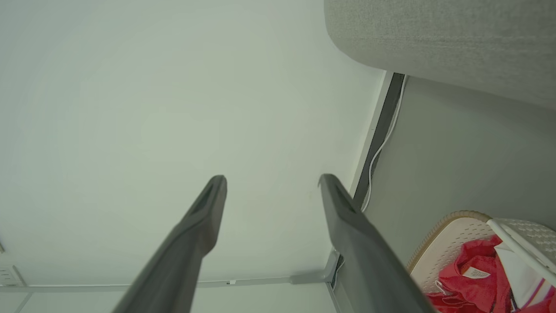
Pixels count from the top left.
the seat at pixel x=465, y=32 compared to the clothing at pixel x=475, y=290, nearer ... the seat
the surface at x=527, y=19 compared to the surface at x=174, y=72, nearer ... the surface at x=527, y=19
the surface at x=126, y=127 compared to the surface at x=353, y=230, nearer ... the surface at x=353, y=230
the surface at x=511, y=312 compared to the surface at x=154, y=151, nearer ... the surface at x=511, y=312
camera-to-surface at x=241, y=115 distance ... 0.61 meters
